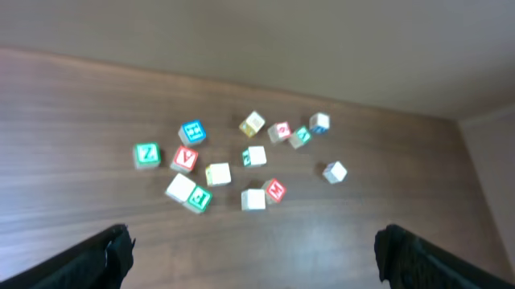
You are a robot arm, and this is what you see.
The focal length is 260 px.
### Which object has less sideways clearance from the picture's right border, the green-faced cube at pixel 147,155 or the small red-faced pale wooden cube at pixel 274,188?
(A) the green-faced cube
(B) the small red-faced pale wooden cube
B

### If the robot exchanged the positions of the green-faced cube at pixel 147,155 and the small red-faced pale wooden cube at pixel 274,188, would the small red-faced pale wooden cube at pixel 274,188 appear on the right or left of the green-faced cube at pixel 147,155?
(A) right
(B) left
B

